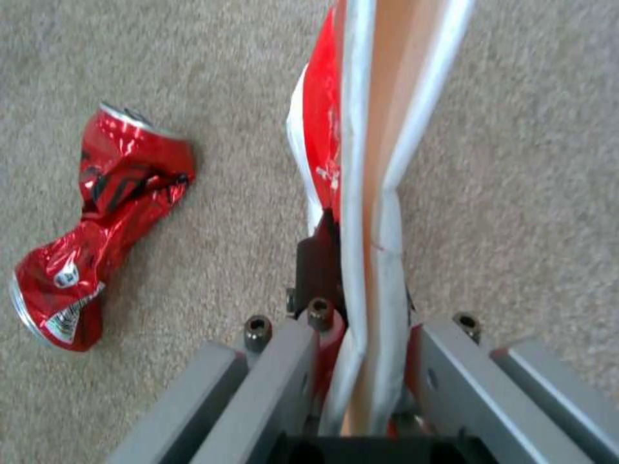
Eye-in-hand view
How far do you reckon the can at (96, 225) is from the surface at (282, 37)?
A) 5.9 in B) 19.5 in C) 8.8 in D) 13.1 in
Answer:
A) 5.9 in
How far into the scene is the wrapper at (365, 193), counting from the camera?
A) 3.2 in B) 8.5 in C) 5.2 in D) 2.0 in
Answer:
A) 3.2 in
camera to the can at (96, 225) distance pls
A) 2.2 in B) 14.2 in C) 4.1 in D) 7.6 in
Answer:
D) 7.6 in
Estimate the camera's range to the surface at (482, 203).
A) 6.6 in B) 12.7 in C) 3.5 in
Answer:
A) 6.6 in
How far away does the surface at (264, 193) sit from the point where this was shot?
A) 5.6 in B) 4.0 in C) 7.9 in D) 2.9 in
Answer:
C) 7.9 in
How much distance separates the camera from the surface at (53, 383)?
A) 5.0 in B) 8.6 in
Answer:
B) 8.6 in
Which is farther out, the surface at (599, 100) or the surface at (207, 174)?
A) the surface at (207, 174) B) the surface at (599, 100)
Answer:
A) the surface at (207, 174)
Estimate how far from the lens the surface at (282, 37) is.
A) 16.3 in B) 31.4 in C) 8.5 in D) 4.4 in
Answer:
C) 8.5 in
